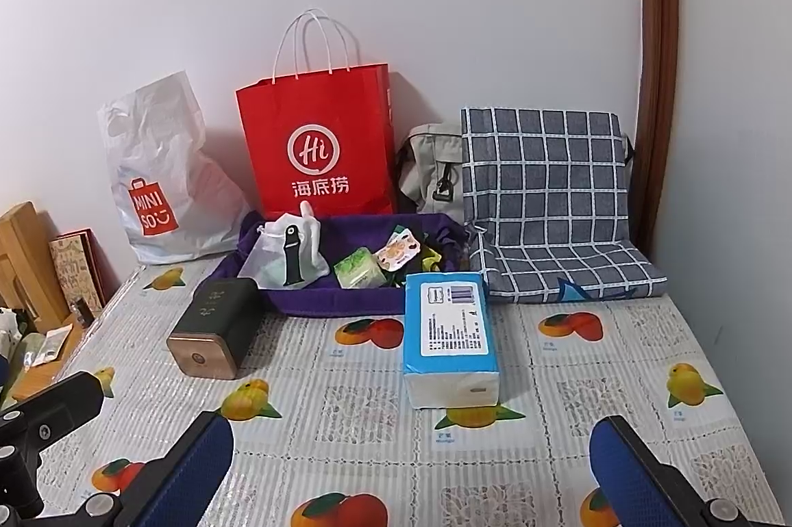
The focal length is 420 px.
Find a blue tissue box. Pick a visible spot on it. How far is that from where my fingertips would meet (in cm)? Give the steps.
Where the fingertips would meet: pixel (416, 411), depth ≈ 12.9 cm
Blue tissue box: pixel (451, 369), depth ≈ 38.0 cm
Forward = object depth − fingertip depth = 38.0 − 12.9 = 25.1 cm
Right of the fingertips ≈ 3.4 cm
Down from the fingertips ≈ 3.1 cm
Straight-line distance = √(forward² + right² + down²) = √(25.1² + 3.4² + 3.1²) = 25.5 cm
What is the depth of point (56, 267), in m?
0.834
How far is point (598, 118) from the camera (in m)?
0.577
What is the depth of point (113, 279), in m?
0.919
